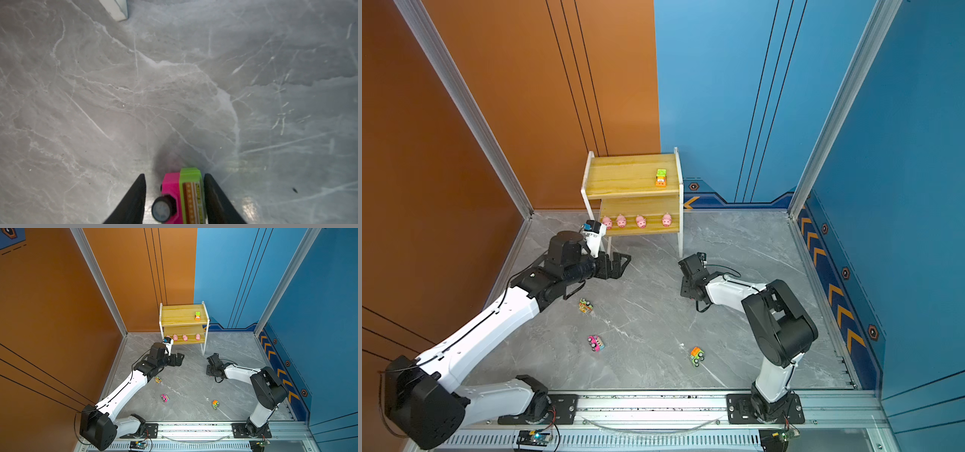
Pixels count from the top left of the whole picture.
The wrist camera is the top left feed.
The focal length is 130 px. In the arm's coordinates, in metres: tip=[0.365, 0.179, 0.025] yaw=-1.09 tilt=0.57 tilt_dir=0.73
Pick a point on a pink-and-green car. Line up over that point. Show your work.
Pink-and-green car: at (173, 185)
Where the gripper would land: (173, 180)
Gap right in the image ≈ 0.001 m
Gap up in the image ≈ 0.000 m
Image right, in the arm's axes = (cos(yaw), sin(yaw)) = (cos(-1.09), sin(-1.09)) = (0.462, -0.887)
Image up, in the arm's axes = (-sin(yaw), cos(yaw)) = (0.887, 0.462)
Move = gap right × image right + gap up × image up = 0.001 × (0.462, -0.887) + 0.000 × (0.887, 0.462) = (0.000, -0.001) m
Target = tip + move = (0.365, 0.179) + (0.000, -0.001) = (0.365, 0.178) m
Length of the move = √(0.000² + (-0.001)²) = 0.001 m
Already lined up (within 0.02 m)? 0.001 < 0.02, so yes
